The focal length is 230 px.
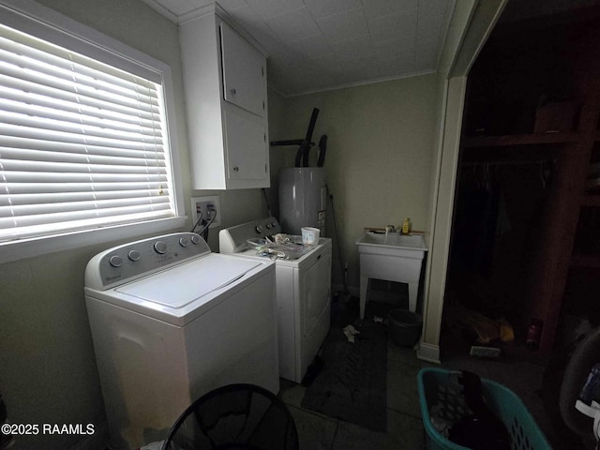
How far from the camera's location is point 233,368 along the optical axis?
40.8 inches

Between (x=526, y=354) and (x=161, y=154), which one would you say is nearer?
(x=161, y=154)

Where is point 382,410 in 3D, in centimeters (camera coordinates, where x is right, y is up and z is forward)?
(50, -111, 138)

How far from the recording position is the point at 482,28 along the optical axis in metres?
0.97

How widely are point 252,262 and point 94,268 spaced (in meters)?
0.68

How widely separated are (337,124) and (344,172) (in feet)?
1.68

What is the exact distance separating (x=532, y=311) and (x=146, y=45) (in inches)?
122

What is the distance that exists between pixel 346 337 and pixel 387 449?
2.81 feet

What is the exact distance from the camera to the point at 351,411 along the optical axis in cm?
138

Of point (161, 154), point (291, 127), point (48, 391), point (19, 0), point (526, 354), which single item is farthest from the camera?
point (291, 127)

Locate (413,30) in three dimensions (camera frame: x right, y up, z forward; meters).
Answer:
(0.76, 1.29, 1.54)

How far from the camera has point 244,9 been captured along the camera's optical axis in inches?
52.2

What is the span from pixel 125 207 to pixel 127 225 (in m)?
0.10

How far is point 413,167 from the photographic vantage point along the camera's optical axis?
2.31m

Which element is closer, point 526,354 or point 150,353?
point 150,353

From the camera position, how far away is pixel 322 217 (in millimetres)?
2354

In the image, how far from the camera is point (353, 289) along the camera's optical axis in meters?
2.72

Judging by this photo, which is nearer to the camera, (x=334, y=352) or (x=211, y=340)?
(x=211, y=340)

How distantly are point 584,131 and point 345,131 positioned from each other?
1700 mm

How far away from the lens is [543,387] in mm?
1403

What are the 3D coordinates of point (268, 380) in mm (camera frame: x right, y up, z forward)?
(-182, -897, 1339)

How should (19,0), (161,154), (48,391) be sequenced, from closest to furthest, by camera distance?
(19,0) < (48,391) < (161,154)

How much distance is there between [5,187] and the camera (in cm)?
86
